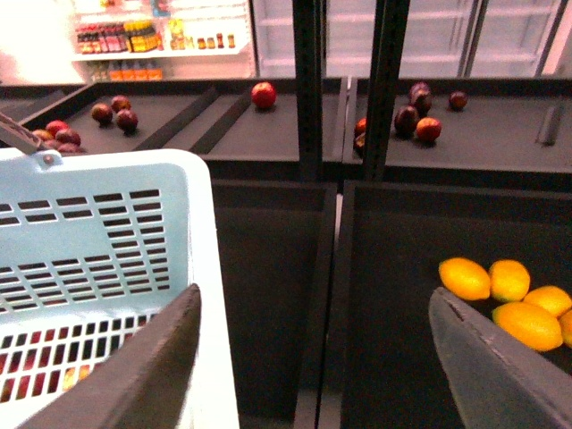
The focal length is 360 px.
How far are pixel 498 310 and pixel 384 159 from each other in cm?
40.0

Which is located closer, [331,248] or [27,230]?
[27,230]

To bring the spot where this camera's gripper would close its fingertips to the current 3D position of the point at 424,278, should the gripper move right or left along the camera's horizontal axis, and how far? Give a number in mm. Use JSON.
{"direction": "right", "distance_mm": 249}

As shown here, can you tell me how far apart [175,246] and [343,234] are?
41.0 cm

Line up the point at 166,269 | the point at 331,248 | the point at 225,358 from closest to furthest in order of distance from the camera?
the point at 225,358, the point at 166,269, the point at 331,248

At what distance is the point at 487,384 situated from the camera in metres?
0.076

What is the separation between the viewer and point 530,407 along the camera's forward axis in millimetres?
65

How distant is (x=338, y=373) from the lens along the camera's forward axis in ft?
1.539

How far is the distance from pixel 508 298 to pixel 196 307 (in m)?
0.655

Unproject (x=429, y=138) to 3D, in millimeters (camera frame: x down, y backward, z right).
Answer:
(-251, -1101, 445)

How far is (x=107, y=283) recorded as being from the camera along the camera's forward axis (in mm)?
390

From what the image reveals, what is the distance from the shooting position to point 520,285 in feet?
1.951

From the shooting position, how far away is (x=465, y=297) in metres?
0.621

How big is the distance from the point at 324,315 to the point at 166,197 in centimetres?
34.2

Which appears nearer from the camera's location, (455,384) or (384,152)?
(455,384)

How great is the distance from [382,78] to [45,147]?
0.642 m

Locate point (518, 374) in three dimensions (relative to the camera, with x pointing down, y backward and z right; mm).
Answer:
(30, -68, 45)

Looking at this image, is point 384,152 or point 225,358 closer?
point 225,358

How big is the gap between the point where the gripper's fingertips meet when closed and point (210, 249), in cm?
16.1

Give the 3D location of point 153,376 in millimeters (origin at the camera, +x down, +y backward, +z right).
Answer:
(31, -70, -26)

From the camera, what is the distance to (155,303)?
1.373ft

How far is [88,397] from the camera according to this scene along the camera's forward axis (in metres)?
0.060

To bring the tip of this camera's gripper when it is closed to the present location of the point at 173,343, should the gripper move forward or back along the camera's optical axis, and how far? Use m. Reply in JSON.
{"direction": "back", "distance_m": 0.022}

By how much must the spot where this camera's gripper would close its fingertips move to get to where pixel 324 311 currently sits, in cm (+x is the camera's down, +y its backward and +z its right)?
(12.7, -47.4, 5.4)

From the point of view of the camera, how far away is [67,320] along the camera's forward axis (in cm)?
39.9

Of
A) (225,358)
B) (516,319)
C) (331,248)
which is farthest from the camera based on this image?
(331,248)

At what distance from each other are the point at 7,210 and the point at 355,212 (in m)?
0.662
